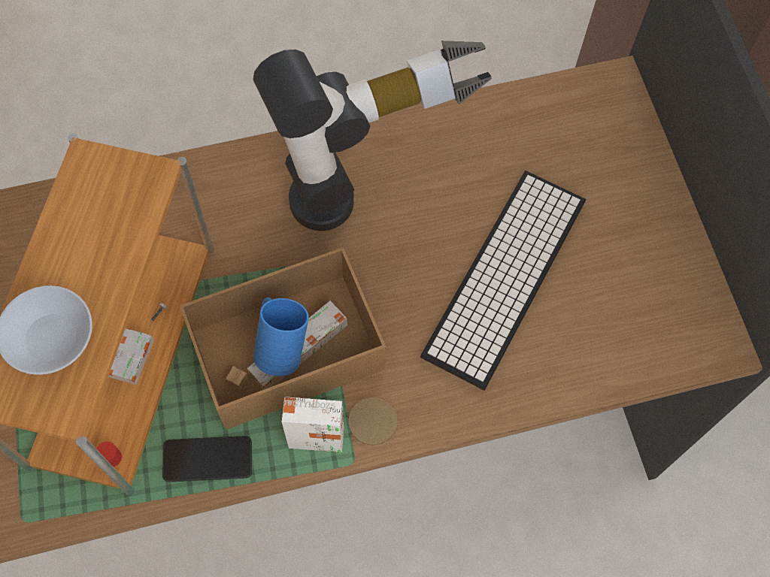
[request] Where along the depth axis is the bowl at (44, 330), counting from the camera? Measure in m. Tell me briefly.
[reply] Somewhere near 1.56 m.
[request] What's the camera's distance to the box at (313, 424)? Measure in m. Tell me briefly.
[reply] I'd say 1.69 m.
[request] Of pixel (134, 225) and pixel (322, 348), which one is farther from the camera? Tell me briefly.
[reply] Pixel (322, 348) is farther.
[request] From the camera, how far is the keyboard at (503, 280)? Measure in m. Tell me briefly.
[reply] Roughly 1.96 m.
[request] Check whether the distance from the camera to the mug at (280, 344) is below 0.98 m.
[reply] no
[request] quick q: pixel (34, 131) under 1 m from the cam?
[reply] no
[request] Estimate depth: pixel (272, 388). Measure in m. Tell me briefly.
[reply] It's roughly 1.76 m from the lens.
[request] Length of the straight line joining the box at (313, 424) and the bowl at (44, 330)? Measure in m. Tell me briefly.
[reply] Roughly 0.43 m.
